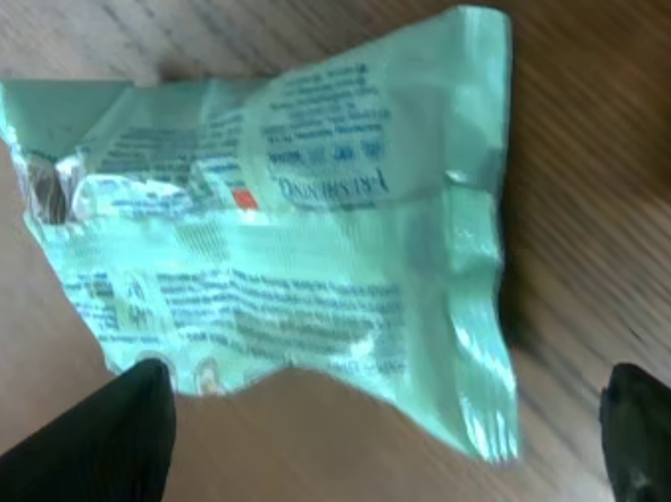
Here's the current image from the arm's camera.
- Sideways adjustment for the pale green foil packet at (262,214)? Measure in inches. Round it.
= left by 1
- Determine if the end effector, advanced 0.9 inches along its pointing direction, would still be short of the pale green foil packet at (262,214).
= Yes.
